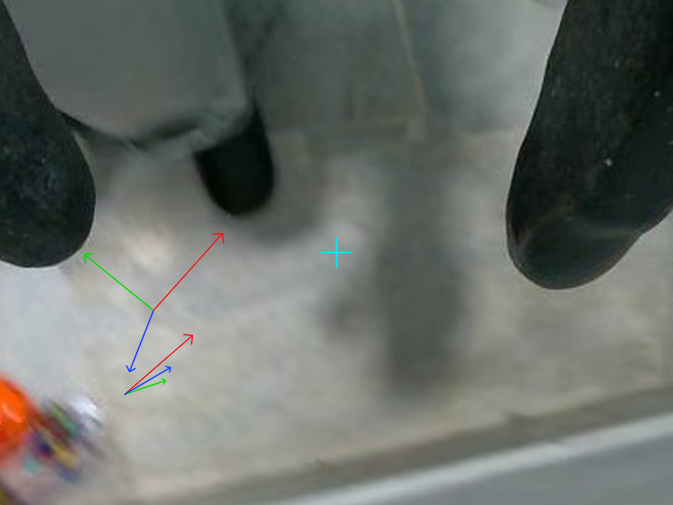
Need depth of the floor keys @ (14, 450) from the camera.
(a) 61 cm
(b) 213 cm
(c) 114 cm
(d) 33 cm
(a)
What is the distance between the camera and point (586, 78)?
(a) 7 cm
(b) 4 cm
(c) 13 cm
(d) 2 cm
(a)
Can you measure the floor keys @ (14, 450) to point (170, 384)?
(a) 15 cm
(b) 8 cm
(a)
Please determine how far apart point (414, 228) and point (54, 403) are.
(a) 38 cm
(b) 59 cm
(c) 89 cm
(a)
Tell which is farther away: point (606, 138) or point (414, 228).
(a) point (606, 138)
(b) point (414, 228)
(b)
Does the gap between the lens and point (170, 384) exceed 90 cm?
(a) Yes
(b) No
(b)
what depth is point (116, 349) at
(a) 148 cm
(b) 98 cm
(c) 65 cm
(c)
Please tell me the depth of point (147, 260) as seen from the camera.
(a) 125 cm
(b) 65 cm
(b)
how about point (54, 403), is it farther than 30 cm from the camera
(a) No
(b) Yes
(b)
